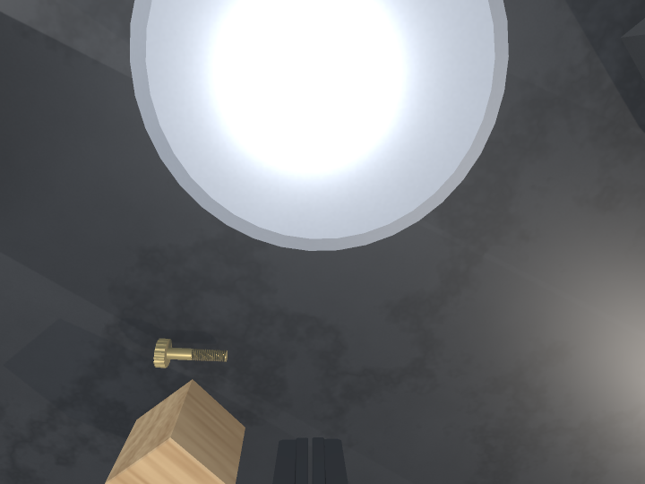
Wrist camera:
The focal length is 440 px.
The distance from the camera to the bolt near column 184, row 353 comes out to 222 millimeters.
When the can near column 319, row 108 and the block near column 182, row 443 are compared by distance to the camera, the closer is the can.
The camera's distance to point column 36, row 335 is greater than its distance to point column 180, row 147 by 149 millimeters.
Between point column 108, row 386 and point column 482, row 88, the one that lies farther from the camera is point column 108, row 386.
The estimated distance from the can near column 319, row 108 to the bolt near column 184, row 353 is 180 millimeters.
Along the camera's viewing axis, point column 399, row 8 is 71 millimeters out.
